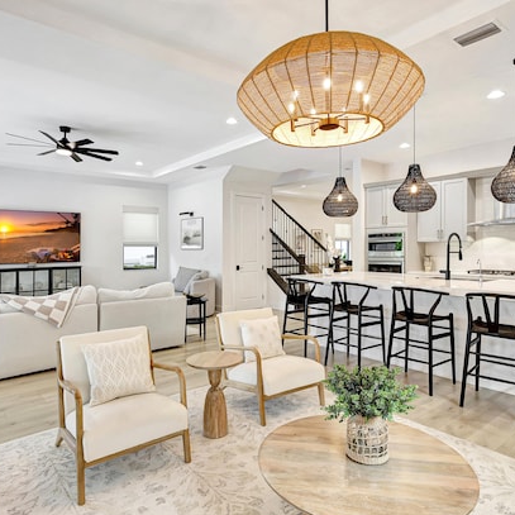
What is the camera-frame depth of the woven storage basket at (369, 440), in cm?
176.2
